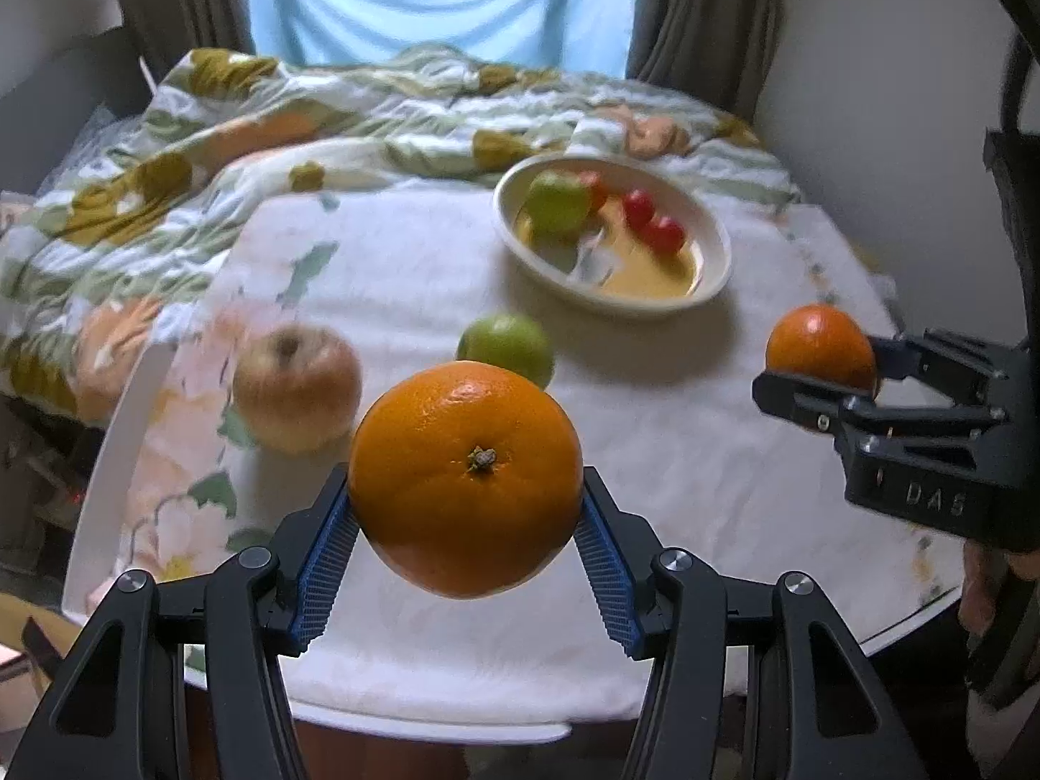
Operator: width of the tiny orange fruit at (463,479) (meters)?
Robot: Somewhere near 0.052 meters.
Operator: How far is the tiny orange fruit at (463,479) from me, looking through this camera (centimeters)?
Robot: Maybe 8.4 centimeters.
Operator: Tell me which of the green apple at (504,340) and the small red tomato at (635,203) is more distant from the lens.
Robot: Probably the small red tomato.
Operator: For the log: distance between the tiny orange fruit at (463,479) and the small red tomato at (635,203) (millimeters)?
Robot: Roughly 336 millimeters.
